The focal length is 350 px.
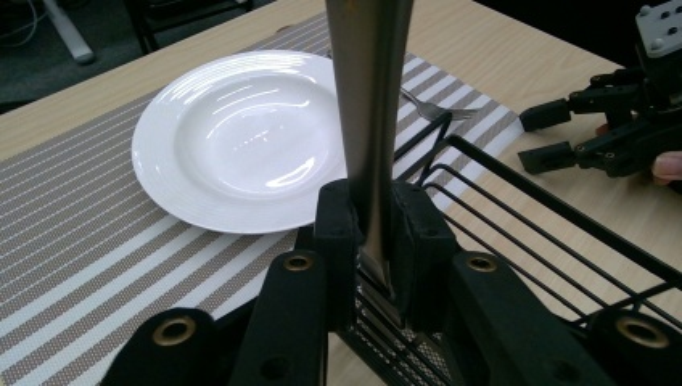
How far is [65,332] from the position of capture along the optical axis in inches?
8.85

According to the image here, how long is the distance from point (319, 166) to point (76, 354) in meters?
0.21

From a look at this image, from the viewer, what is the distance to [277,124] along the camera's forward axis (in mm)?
329

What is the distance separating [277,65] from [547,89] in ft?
0.98

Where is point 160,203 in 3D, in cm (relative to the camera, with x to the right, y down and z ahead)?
(-12.5, 0.8, 24.2)

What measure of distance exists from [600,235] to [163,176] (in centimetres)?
26.8

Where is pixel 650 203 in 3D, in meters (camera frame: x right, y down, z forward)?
(0.268, 0.010, 0.297)

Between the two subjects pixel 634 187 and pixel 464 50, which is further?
pixel 464 50

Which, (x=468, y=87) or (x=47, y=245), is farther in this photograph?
(x=468, y=87)

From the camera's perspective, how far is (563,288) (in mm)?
251

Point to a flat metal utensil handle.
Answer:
(369,121)

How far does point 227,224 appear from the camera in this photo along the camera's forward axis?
0.773ft

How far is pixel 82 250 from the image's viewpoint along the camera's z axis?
25.8 centimetres

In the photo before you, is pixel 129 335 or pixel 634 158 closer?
pixel 129 335

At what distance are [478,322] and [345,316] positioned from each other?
0.03 m

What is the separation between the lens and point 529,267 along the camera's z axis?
0.26 metres

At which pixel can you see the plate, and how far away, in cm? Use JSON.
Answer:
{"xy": [242, 137], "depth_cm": 31.8}

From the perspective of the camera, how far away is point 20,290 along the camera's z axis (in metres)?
0.24

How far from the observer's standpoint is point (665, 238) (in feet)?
0.91
